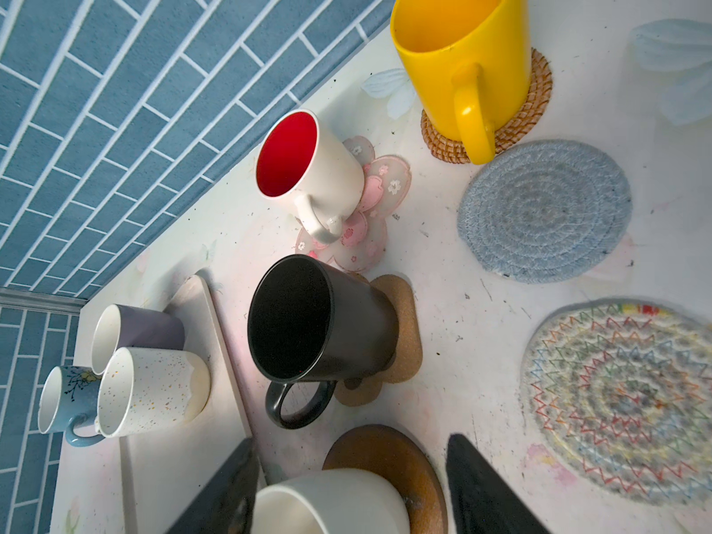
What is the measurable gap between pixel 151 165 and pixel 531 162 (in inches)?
21.83

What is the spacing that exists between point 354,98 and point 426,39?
15.3cm

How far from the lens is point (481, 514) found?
0.068 m

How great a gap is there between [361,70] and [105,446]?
28.22 inches

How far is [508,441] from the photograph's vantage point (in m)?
0.206

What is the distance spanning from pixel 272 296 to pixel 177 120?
0.370 m

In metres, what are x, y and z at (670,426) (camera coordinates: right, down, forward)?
(0.170, 0.081, 0.165)

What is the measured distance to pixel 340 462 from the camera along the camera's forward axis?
255 mm

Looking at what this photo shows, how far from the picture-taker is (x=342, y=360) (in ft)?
0.659

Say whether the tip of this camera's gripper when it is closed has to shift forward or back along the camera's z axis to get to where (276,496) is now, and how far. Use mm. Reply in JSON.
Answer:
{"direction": "forward", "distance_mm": 76}

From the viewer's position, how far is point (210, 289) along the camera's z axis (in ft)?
1.482

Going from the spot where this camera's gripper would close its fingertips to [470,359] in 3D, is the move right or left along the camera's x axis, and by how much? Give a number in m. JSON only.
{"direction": "right", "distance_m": 0.090}

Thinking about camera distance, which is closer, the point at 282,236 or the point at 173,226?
the point at 282,236

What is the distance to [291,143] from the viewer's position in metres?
0.313

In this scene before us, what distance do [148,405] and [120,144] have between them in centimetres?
37.4

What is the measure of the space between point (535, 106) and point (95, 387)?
2.038 feet

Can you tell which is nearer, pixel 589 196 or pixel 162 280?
pixel 589 196

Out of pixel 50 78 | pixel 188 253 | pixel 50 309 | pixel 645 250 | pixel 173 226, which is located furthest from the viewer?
pixel 50 309

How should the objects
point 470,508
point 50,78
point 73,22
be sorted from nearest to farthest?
1. point 470,508
2. point 73,22
3. point 50,78

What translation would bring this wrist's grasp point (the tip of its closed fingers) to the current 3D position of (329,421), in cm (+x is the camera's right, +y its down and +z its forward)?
(-2.3, 8.6, 19.1)

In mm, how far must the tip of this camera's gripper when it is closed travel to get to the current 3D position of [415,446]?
167

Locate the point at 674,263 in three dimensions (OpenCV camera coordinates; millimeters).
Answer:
(191, -2, 187)

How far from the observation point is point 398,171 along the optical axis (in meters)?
0.310

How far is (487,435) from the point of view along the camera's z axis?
0.213 metres

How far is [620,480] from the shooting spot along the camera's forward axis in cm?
17.0

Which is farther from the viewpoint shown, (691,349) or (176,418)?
(176,418)

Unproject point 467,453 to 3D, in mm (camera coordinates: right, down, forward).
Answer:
(31, 48, 82)
